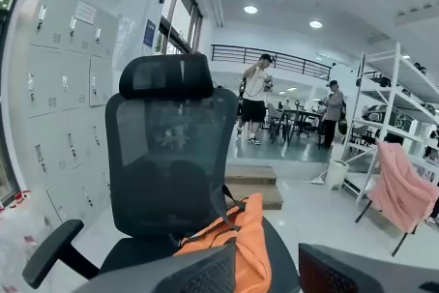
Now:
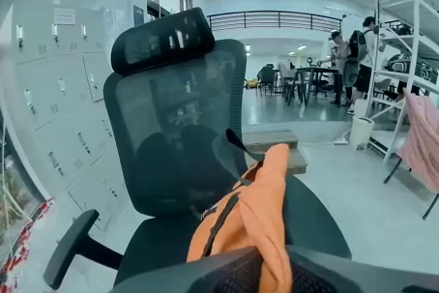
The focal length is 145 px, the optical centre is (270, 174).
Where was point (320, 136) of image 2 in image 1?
[298, 175]
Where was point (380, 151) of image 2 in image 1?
[353, 192]
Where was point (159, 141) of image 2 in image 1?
[149, 168]
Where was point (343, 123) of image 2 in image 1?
[321, 164]
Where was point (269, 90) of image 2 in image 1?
[256, 124]
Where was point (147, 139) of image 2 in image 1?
[138, 164]
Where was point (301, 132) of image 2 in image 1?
[281, 170]
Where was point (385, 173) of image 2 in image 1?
[356, 213]
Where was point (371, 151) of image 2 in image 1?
[345, 191]
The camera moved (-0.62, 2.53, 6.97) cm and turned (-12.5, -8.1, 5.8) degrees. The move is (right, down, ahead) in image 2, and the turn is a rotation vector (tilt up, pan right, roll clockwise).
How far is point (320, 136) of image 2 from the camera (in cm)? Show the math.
In image 1: (298, 175)
Lens distortion: small
Without the rotation = (298, 175) rotated by (12.5, 8.1, -5.8) degrees = (319, 138)
Disparity in y = 138 - 136 = 2 px, too small to triangulate
Depth by eye: about 187.0 cm
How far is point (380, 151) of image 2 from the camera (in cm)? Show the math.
In image 1: (353, 192)
Lens distortion: too large to triangulate
Depth by eye: about 160.8 cm
